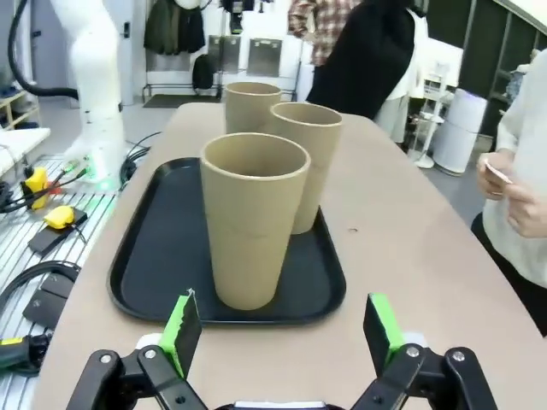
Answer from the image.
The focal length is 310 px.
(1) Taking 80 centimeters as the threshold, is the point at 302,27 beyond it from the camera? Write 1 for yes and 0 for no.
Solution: 1
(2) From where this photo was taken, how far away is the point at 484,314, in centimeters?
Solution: About 27.5 centimeters.
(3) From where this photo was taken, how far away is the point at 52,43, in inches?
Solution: About 121.9 inches.
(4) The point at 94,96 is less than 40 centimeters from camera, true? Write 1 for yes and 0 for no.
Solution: 0
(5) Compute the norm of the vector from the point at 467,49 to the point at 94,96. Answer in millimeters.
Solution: About 5195 millimeters.
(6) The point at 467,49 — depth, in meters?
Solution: About 3.633 meters.
